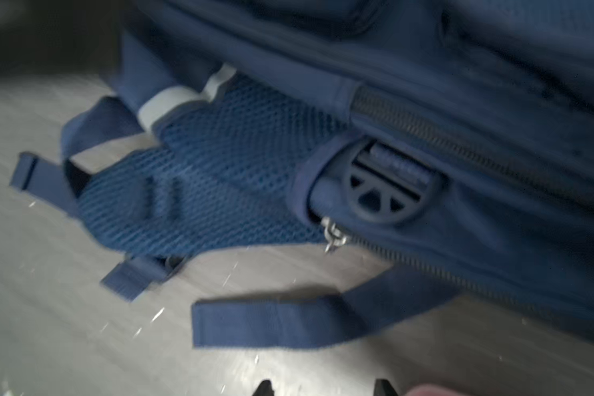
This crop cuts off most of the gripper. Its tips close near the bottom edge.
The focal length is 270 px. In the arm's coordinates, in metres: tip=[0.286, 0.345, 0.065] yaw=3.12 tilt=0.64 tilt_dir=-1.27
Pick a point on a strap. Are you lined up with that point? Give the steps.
Strap: at (324, 321)
Spot straight below the gripper: (353, 356)
Offset right in the image ≈ -0.014 m
Offset up in the image ≈ 0.017 m
Image right, in the arm's axes = (cos(yaw), sin(yaw)) = (cos(3.12), sin(3.12)) = (-1.000, 0.022)
Image up, in the arm's axes = (-sin(yaw), cos(yaw)) = (-0.022, -1.000)
Move = offset right × image right + offset up × image up = -0.014 × (-1.000, 0.022) + 0.017 × (-0.022, -1.000) = (0.014, -0.017) m
Target = tip + move = (0.286, 0.345) + (0.014, -0.017) = (0.300, 0.328) m
Distance to move = √(0.014² + (-0.017)²) = 0.022 m
Lined up (within 0.02 m)? 0.022 ≥ 0.02, so no
